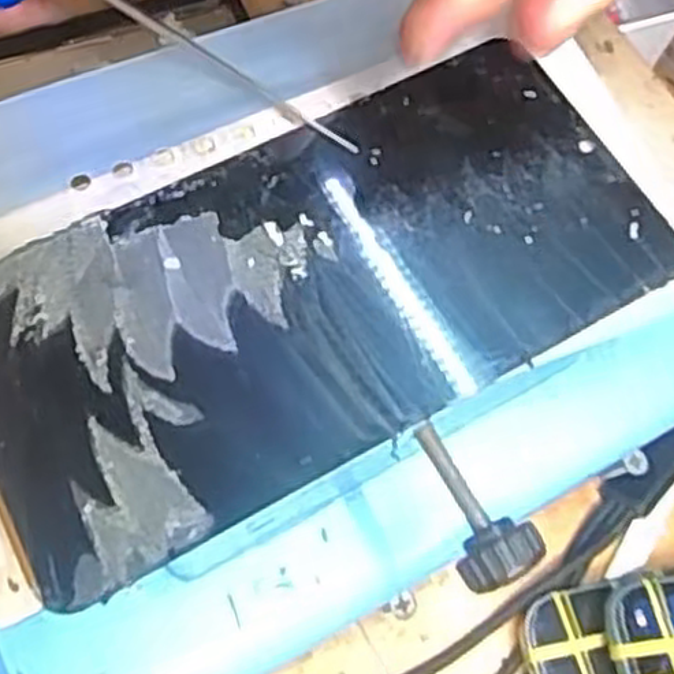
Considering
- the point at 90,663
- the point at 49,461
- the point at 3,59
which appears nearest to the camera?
the point at 49,461

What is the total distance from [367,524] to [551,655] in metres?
0.102

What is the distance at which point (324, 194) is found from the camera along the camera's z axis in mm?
214

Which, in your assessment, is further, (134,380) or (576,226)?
(576,226)

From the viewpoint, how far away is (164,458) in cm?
19.0

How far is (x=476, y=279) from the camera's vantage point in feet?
0.696

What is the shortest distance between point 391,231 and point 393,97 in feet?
0.118

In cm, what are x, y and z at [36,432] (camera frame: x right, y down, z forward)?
(-6.0, 1.9, 18.9)

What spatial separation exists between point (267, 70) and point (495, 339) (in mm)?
85

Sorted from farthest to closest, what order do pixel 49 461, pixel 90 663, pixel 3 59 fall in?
pixel 3 59, pixel 90 663, pixel 49 461

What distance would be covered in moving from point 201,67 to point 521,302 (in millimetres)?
94

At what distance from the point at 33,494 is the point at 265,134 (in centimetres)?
9.5

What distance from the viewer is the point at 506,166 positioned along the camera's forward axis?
22.3cm

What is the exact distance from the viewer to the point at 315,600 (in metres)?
0.240

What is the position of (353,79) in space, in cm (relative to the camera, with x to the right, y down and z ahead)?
(0.4, -6.3, 22.7)

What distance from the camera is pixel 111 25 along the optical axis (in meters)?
0.373

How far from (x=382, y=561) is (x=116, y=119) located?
12.5 cm

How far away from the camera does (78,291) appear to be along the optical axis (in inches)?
7.85

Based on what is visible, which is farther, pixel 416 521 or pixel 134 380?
pixel 416 521

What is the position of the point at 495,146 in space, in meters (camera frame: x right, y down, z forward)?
(0.037, -0.045, 0.225)

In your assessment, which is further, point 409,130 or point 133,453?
point 409,130

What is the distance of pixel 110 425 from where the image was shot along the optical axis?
191 mm

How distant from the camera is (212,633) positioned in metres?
0.235
